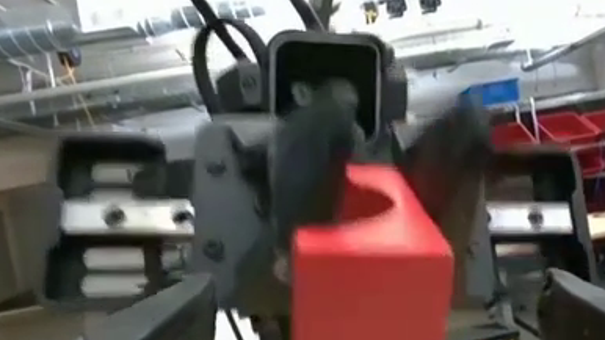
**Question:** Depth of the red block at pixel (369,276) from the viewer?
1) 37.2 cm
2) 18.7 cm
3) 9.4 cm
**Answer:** 3

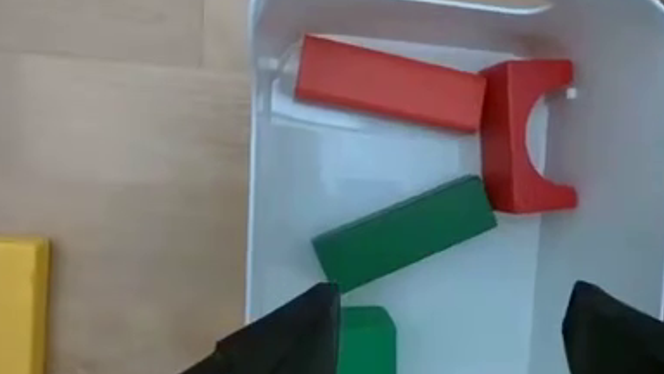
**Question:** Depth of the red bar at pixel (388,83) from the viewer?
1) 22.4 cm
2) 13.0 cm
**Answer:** 1

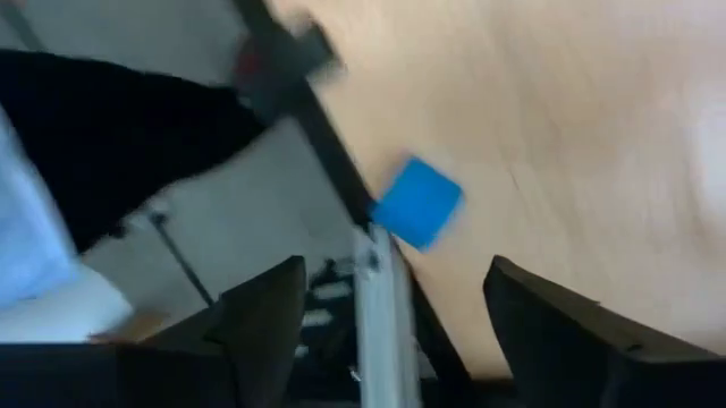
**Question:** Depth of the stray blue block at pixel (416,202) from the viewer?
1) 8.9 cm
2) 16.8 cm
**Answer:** 2

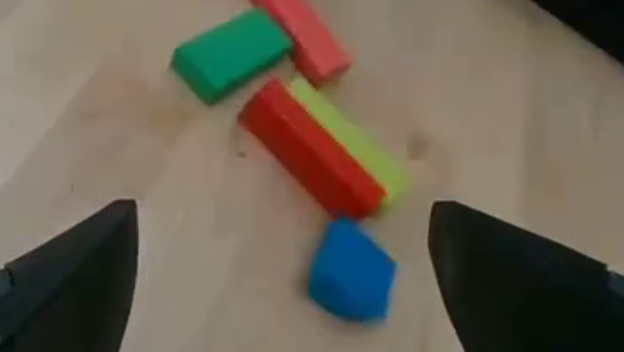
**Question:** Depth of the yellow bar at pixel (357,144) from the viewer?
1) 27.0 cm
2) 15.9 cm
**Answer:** 1

